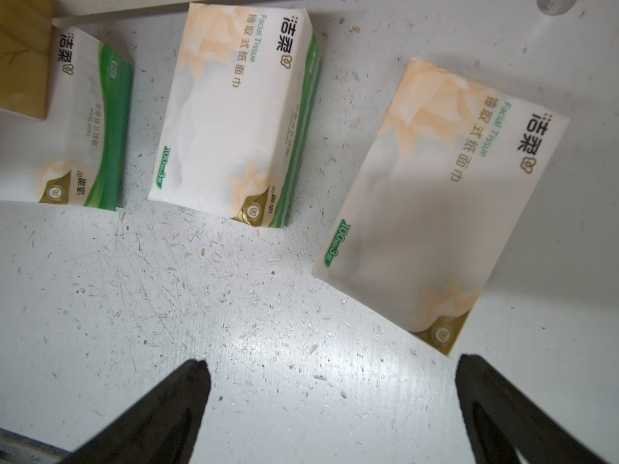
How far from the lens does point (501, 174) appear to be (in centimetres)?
13.2

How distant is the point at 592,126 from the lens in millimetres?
169

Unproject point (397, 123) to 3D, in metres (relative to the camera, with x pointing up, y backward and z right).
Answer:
(0.059, -0.148, 0.052)

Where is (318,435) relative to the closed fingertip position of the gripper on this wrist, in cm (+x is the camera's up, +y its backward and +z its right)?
(-10.1, -11.2, 0.1)

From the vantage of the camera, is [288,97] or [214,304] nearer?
[288,97]

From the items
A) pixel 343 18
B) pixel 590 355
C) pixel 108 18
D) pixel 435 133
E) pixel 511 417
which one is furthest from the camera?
pixel 108 18

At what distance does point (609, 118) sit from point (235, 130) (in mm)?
257

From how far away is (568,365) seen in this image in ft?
0.548

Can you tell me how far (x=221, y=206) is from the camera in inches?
6.88

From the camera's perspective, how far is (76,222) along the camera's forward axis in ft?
0.914

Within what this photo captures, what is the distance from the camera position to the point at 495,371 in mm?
77

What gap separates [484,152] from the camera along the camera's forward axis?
0.440 ft

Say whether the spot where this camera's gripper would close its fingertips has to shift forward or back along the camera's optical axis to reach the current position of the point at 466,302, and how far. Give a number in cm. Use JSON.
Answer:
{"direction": "forward", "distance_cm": 3.9}

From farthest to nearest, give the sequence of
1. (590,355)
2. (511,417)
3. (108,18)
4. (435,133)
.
(108,18)
(590,355)
(435,133)
(511,417)

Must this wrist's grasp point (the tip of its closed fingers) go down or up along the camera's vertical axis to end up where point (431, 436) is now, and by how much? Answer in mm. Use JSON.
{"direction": "down", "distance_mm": 90}

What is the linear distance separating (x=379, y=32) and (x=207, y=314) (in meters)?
0.266

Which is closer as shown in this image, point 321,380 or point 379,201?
point 379,201

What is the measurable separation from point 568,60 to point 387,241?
0.188m

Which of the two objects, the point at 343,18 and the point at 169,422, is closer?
the point at 169,422

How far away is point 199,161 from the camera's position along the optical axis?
7.05 inches

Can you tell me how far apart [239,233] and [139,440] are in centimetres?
17.5

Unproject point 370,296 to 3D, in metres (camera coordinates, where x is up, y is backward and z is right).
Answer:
(-0.035, -0.148, 0.035)

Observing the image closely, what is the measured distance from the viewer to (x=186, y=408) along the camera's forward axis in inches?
3.59

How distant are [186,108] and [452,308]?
206 millimetres

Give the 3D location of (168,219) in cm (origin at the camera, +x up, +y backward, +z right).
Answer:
(1.1, -25.1, -13.1)

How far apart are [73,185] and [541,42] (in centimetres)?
37.7

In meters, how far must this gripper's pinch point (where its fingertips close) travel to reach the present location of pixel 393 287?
0.066
